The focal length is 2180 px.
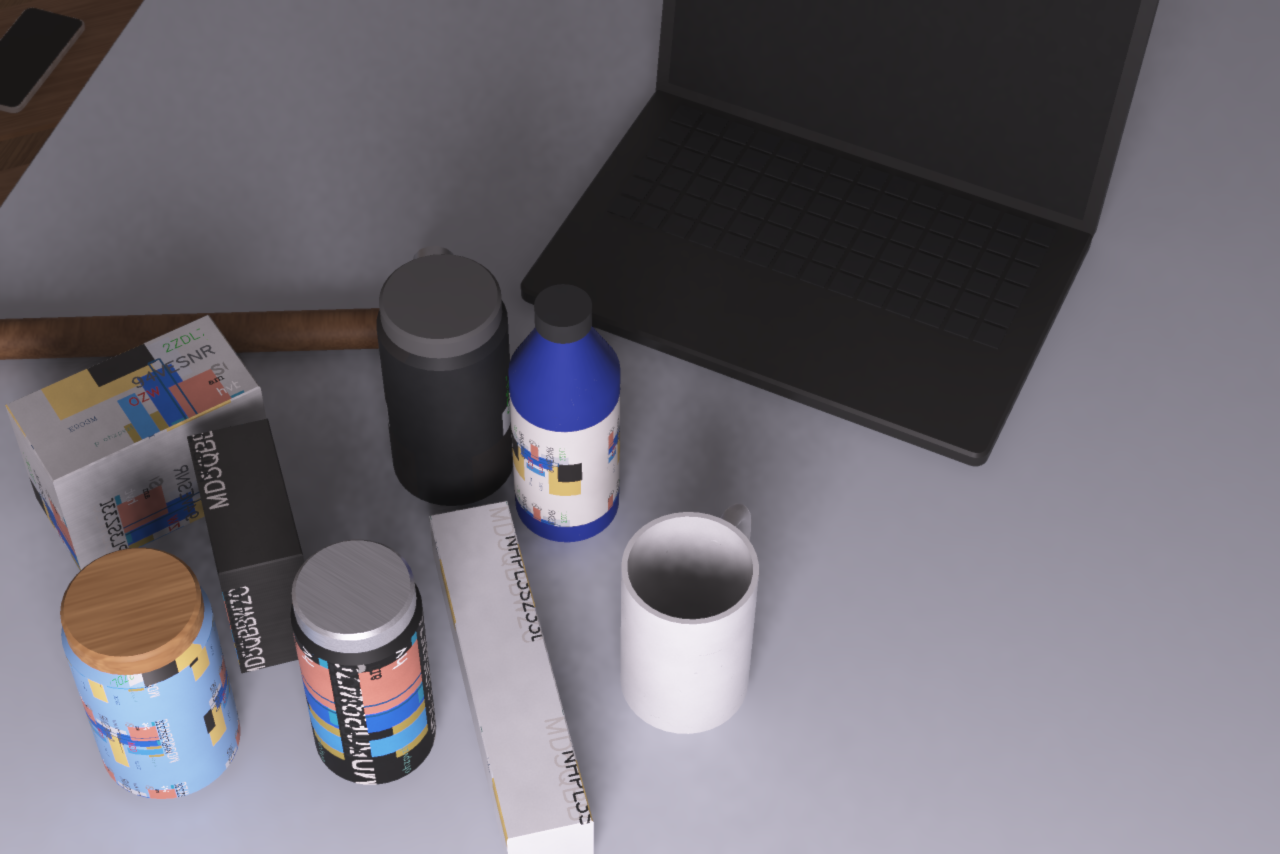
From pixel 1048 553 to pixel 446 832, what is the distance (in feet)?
1.24

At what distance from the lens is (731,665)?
1.12 metres

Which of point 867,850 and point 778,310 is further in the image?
point 778,310

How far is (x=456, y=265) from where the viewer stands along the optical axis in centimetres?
117.2

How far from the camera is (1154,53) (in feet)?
4.94

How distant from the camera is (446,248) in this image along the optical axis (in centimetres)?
134.6

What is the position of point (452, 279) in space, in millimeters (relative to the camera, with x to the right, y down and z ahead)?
(-100, -79, 1165)

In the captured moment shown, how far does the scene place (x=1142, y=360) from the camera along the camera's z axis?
132.7 centimetres

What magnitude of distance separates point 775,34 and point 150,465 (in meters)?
0.49

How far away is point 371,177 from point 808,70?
11.48 inches

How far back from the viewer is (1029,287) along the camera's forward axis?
4.422ft

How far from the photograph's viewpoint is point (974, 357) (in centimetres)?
131.1

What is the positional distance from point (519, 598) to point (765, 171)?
38.3cm

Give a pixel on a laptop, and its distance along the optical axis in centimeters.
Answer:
(861, 200), 139.2 centimeters

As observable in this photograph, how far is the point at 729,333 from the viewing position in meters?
1.32

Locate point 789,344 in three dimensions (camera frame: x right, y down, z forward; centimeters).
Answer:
(9.0, -5.0, 131.6)

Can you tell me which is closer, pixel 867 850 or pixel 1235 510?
pixel 867 850
